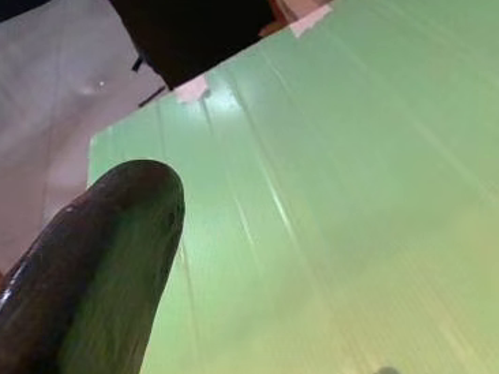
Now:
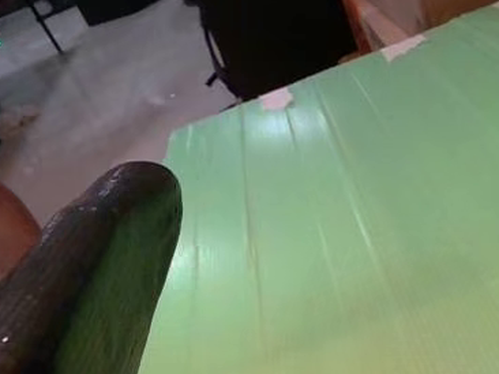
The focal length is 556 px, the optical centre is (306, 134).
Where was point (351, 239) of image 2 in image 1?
[272, 227]
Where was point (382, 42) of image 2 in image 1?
[294, 14]
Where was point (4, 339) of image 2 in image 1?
on the gripper
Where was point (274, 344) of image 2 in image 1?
[208, 343]
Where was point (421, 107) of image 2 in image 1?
[331, 82]
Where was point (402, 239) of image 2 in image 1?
[320, 221]
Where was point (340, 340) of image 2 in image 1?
[268, 330]
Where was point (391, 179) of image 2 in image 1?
[307, 161]
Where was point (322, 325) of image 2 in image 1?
[251, 317]
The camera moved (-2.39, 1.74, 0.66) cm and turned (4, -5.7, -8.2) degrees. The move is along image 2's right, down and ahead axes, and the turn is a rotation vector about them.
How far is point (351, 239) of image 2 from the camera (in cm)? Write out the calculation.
Same point in image 1: (272, 227)
Lens distortion: small
With the camera's turn undone = (272, 227) rotated by (-4, 5.7, 8.2) degrees = (311, 265)
Disparity in x = 311 - 351 = -40 px
Pixels from centre = 311 - 306 = 5 px
Depth = (focal length × move right - pixels from centre × move ahead) / disparity = (556 × (-2.39) - 5 × 0.66) / (-40) = (-1328.84 - 3.3) / (-40) = -1332.14 / (-40) = 33.3 cm
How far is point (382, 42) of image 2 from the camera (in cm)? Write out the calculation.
Same point in image 1: (294, 14)
Lens distortion: small
With the camera's turn undone = (294, 14) rotated by (-4, 5.7, 8.2) degrees = (363, 57)
Disparity in x = 363 - 382 = -19 px
Pixels from centre = 363 - 306 = 57 px
Depth = (focal length × move right - pixels from centre × move ahead) / disparity = (556 × (-2.39) - 57 × 0.66) / (-19) = (-1328.84 - 37.62) / (-19) = -1366.46 / (-19) = 71.9 cm
